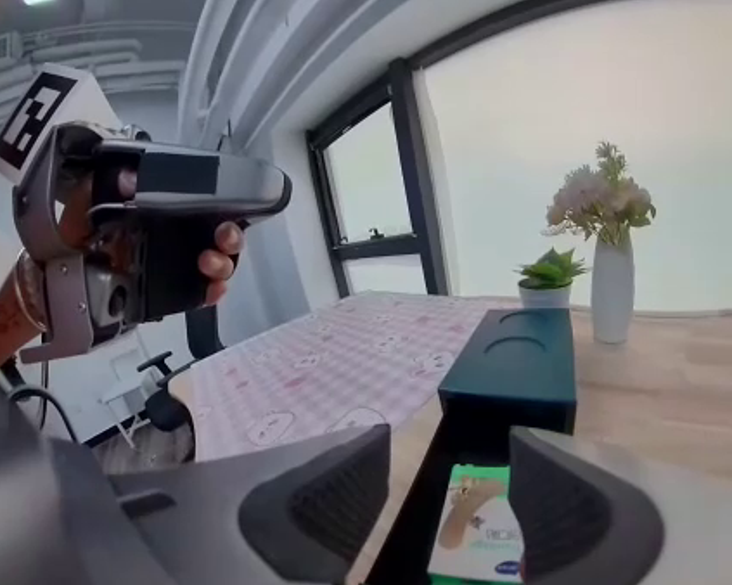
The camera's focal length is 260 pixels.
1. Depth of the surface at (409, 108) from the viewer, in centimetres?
108 cm
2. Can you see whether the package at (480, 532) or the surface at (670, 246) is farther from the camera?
the surface at (670, 246)
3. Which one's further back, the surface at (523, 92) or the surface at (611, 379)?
the surface at (523, 92)
